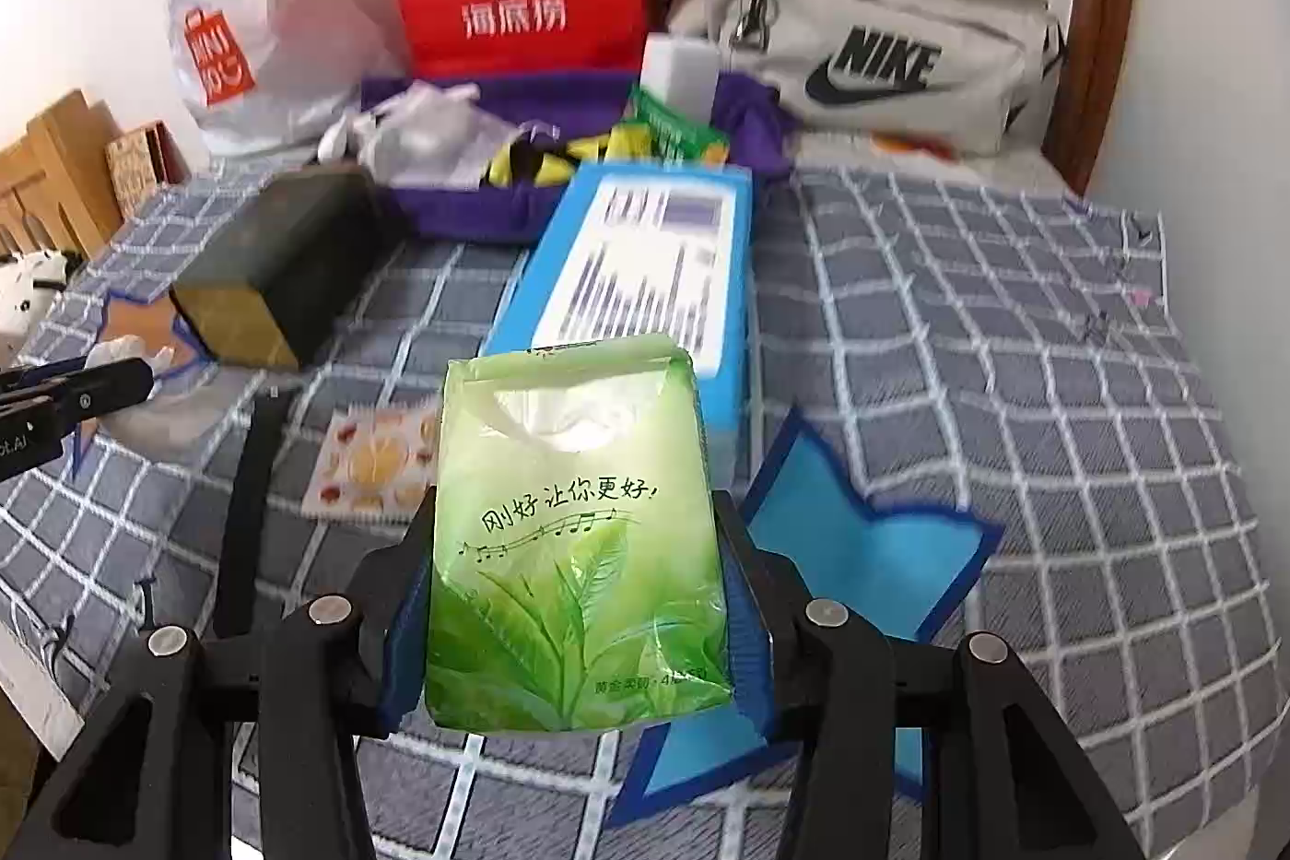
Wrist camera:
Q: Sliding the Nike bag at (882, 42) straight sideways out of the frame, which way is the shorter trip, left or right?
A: right
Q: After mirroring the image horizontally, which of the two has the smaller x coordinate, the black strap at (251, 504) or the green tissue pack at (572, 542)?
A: the green tissue pack
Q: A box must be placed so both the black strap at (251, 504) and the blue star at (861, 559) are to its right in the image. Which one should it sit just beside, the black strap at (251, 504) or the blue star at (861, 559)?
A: the black strap
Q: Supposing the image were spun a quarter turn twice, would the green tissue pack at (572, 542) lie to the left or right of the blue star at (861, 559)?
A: right
